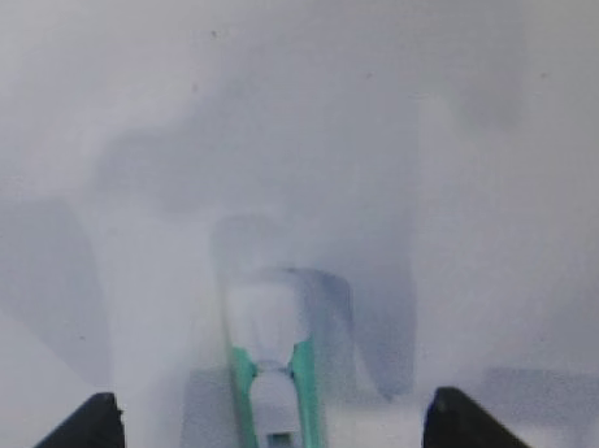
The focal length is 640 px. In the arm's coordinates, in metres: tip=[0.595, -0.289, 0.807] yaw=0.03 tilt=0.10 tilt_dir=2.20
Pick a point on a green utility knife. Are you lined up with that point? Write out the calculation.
Green utility knife: pixel (280, 442)
Where the gripper would land: (268, 408)
Gap right in the picture ≈ 0.003 m
Gap up in the picture ≈ -0.008 m
Picture right, in the arm's axes = (cos(yaw), sin(yaw)) = (cos(0.03), sin(0.03)) = (1.000, 0.030)
Picture up, in the arm's axes = (-sin(yaw), cos(yaw)) = (-0.030, 1.000)
Move = gap right × picture right + gap up × picture up = 0.003 × (1.000, 0.030) + (-0.008) × (-0.030, 1.000) = (0.003, -0.008) m
New position = tip + move = (0.595, -0.289) + (0.003, -0.008) = (0.598, -0.297) m
Distance to move = √(0.003² + (-0.008)²) = 0.009 m
Lined up (within 0.02 m)? 0.009 < 0.02, so yes
